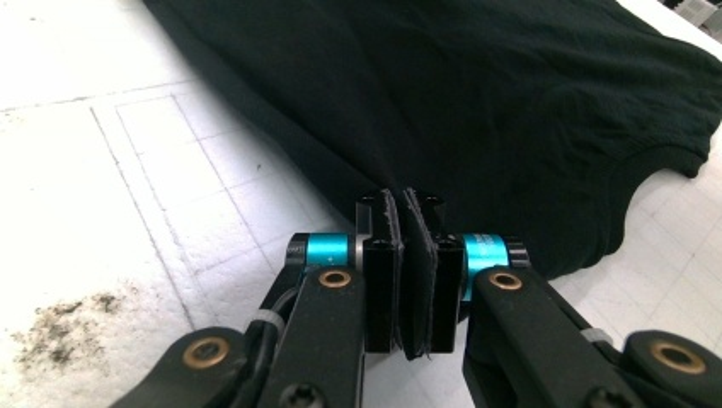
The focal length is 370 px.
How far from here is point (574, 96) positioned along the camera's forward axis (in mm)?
206

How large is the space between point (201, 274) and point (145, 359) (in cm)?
2.5

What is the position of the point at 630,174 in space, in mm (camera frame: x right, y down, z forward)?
(141, -15, 190)

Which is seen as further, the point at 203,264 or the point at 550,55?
the point at 550,55

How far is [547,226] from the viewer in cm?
14.5

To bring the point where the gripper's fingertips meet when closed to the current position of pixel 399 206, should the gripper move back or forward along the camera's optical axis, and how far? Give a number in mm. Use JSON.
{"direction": "back", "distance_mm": 18}

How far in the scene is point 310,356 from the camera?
0.052 meters

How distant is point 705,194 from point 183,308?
11.36 inches

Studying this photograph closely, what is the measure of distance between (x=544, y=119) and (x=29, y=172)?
21.0cm

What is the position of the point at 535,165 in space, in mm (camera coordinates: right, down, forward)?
(80, -17, 168)

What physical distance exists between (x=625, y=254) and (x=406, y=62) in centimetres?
13.7

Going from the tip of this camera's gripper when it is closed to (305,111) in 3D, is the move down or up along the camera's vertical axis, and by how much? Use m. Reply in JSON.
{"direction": "up", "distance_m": 0.040}

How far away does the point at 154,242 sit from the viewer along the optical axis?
10.7cm

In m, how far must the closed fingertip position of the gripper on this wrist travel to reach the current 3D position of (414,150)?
0.045

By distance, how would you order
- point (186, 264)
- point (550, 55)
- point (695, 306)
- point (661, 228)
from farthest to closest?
point (550, 55) > point (661, 228) > point (695, 306) > point (186, 264)

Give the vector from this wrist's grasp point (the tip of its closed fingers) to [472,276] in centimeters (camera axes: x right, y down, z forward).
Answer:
(1.3, 0.9, -3.6)

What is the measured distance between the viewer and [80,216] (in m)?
0.105

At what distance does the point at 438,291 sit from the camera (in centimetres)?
7.6

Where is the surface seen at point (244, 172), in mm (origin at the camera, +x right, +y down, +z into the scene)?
(-41, -11, 130)

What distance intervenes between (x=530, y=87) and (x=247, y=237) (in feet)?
0.553

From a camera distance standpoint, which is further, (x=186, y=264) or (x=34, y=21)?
(x=34, y=21)

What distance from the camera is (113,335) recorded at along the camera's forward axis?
91 millimetres

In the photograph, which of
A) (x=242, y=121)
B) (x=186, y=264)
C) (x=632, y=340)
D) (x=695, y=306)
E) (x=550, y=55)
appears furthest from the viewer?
(x=550, y=55)

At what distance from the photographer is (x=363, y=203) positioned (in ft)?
0.305

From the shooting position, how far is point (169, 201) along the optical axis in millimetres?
115

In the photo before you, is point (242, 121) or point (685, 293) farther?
point (685, 293)
